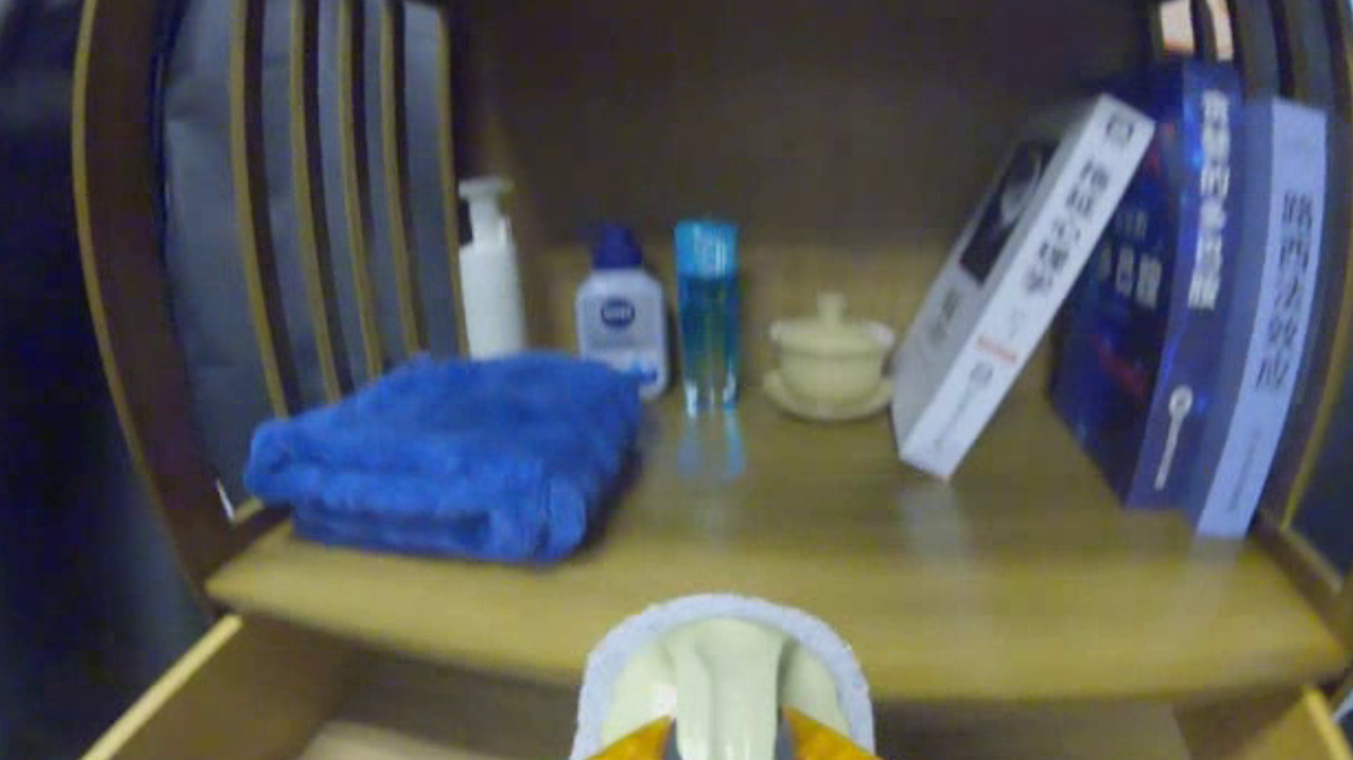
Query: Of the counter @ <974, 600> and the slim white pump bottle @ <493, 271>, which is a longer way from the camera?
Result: The slim white pump bottle.
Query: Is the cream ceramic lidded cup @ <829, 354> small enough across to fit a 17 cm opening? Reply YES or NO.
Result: YES.
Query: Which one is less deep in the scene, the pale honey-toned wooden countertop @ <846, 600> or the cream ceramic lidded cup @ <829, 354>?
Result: The pale honey-toned wooden countertop.
